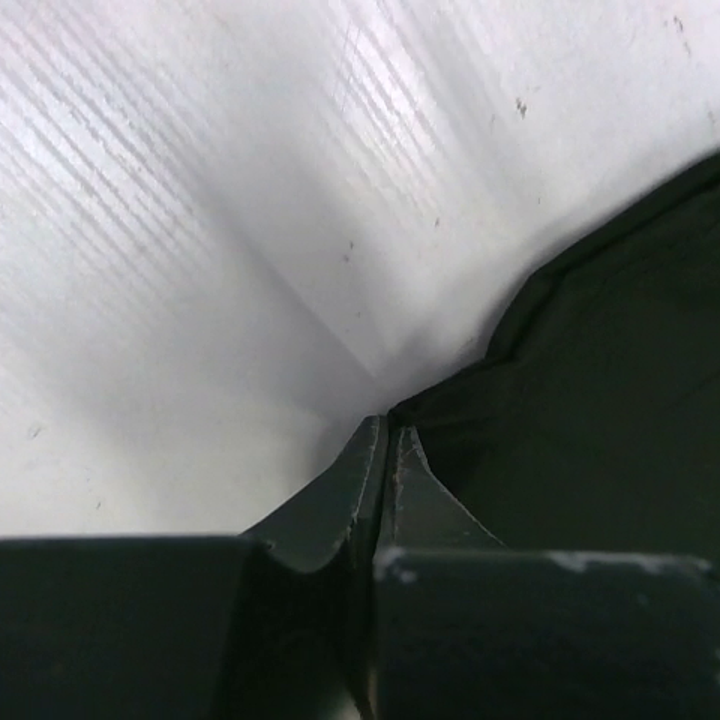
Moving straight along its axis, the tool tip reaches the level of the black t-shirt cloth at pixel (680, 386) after 2.1 centimeters.
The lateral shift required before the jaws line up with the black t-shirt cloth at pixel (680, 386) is 8.1 centimeters right.
